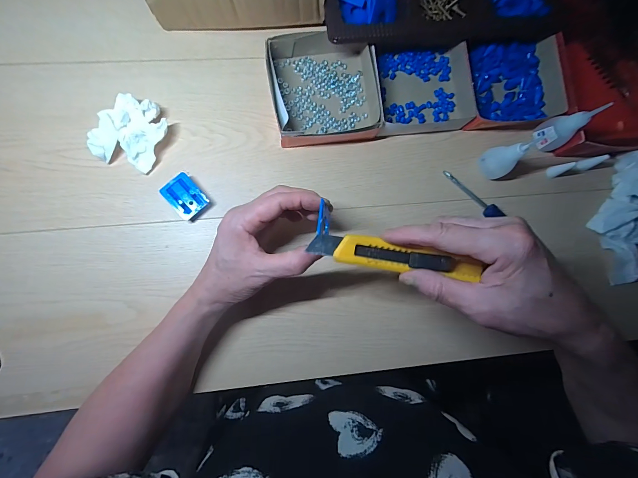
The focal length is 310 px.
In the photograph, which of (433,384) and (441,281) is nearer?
(441,281)

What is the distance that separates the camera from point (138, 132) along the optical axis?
1.141ft

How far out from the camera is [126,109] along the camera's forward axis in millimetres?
343

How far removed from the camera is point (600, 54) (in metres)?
0.418

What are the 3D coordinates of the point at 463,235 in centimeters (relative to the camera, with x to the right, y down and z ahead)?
(10.2, -0.3, 22.1)

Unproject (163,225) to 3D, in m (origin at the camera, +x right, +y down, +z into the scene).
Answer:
(-0.176, -0.016, 0.357)

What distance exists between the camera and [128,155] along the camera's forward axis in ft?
1.160

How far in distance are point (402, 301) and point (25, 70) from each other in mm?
505

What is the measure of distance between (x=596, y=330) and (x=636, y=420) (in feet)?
0.365

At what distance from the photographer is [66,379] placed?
337 mm

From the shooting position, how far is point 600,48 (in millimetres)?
420

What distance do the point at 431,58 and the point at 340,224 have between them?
0.811ft

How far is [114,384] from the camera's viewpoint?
28.9 centimetres

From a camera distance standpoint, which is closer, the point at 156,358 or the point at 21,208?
the point at 156,358

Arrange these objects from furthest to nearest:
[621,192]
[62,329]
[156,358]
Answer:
[621,192] > [62,329] > [156,358]

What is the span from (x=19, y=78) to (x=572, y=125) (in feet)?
2.055

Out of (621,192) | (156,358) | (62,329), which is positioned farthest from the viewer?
(621,192)

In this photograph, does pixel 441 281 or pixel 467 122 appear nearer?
pixel 441 281

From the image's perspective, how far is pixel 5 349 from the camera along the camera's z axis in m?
0.334

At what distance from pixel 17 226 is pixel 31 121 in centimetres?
11.9

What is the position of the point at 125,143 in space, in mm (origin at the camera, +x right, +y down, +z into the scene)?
(-213, -106, 347)

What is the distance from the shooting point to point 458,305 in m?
0.232

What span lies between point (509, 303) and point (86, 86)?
476 millimetres
